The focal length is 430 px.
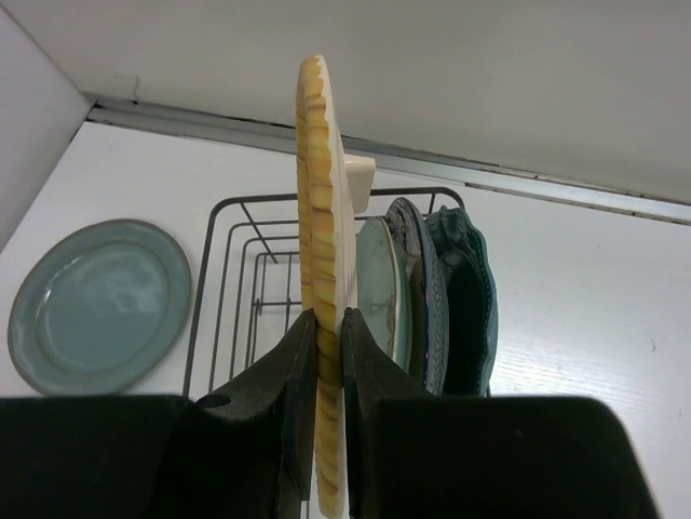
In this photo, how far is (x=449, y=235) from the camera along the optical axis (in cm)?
34.9

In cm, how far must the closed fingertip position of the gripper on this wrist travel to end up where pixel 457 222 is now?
20.9

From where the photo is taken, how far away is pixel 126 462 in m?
0.031

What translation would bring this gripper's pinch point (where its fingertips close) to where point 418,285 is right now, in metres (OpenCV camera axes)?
(0.051, -0.004, 0.126)

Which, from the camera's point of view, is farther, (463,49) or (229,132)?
(229,132)

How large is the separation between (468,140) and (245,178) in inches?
11.57

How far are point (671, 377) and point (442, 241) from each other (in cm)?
28.3

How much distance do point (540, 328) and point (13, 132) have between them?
72.3cm

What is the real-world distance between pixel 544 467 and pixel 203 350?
49.2 centimetres

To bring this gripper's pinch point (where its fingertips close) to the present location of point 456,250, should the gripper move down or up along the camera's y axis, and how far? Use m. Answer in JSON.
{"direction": "up", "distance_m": 0.029}

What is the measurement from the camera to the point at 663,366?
16.87 inches

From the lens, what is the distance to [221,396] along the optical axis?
7.7cm

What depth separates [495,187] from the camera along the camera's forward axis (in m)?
0.538

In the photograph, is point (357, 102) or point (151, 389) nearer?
point (151, 389)

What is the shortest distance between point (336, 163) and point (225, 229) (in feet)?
1.436

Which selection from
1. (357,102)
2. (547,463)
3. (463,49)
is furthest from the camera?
(357,102)

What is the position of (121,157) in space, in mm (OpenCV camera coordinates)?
(-326, -152, 610)

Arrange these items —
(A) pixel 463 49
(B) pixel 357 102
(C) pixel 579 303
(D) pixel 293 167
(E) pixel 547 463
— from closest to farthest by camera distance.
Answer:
(E) pixel 547 463 < (A) pixel 463 49 < (C) pixel 579 303 < (B) pixel 357 102 < (D) pixel 293 167

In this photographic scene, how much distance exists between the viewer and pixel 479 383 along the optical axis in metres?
0.270

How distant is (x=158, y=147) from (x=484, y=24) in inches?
18.11

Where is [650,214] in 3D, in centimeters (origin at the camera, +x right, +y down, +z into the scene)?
(36.0, -5.7, 50.1)

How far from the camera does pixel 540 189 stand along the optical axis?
20.84 inches

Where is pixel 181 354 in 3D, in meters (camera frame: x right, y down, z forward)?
(-0.188, 0.104, 0.482)

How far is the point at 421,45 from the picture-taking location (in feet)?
1.409

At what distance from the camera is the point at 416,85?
47.7 cm

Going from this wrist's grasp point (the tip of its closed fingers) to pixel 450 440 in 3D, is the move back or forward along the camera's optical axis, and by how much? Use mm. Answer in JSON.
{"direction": "back", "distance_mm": 117}
